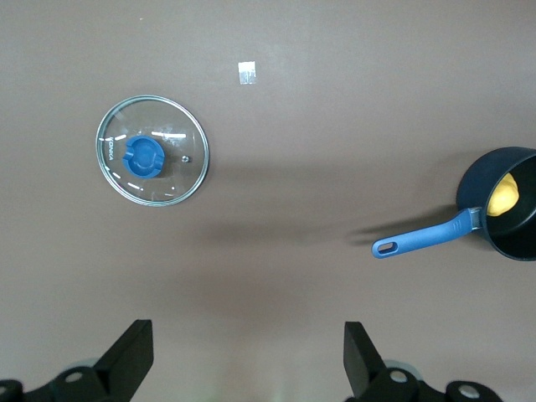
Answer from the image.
Query: False or true: the blue knob is not smaller than the lid in real life?
Result: False
Query: After a pan to centre the lid that goes twice as far as needed, on which side of centre does the lid end up, right or left?
Result: Right
Query: If both were moved onto an empty tray, which would take up more of its surface, the blue knob or the lid?
Result: The lid
